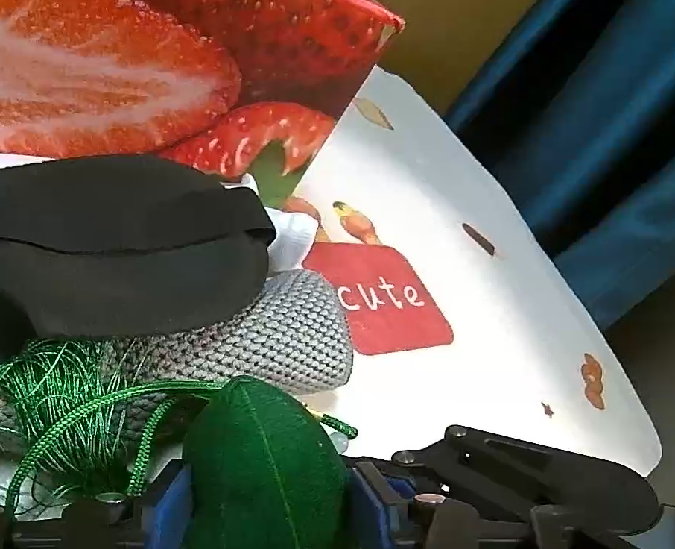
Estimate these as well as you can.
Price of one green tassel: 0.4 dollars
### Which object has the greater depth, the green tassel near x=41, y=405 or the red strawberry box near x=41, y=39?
red strawberry box

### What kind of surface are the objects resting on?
A white tabletop with printed pictures

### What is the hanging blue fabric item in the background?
A curtain

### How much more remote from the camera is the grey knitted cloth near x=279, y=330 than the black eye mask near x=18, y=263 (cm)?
4.9

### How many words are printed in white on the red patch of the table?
One word

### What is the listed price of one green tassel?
One green tassel is listed at 0.4 dollars.

